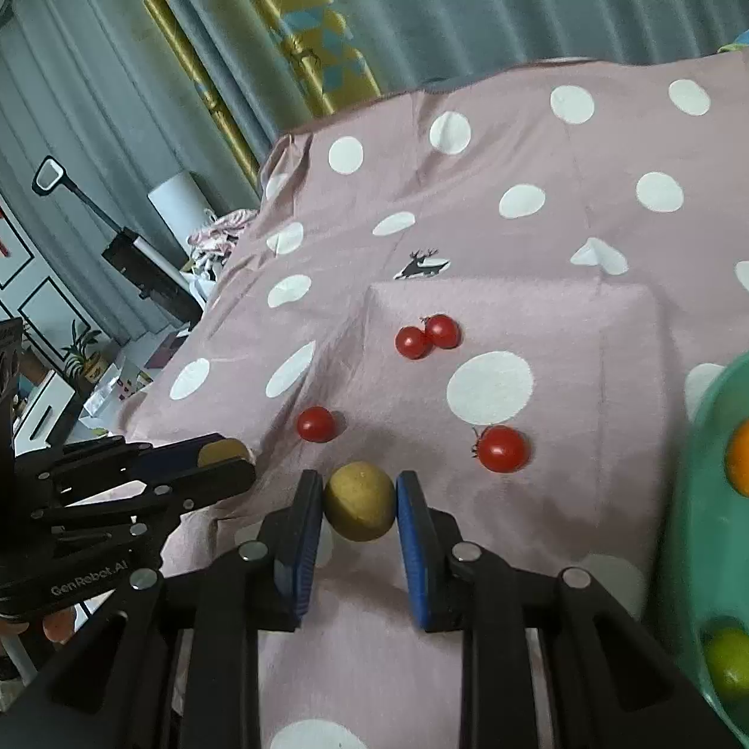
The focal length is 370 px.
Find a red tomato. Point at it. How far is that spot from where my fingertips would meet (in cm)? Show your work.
Where the fingertips would meet: at (365, 490), depth ≈ 12.9 cm
Red tomato: at (316, 424), depth ≈ 28.9 cm
Forward = object depth - fingertip depth = 28.9 - 12.9 = 16.0 cm
Right of the fingertips ≈ -3.8 cm
Down from the fingertips ≈ -0.9 cm
Total distance = √(forward² + right² + down²) = √(16.0² + (-3.8)² + (-0.9)²) = 16.5 cm
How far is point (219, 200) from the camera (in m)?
1.12
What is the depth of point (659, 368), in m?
0.17
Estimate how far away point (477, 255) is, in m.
0.38
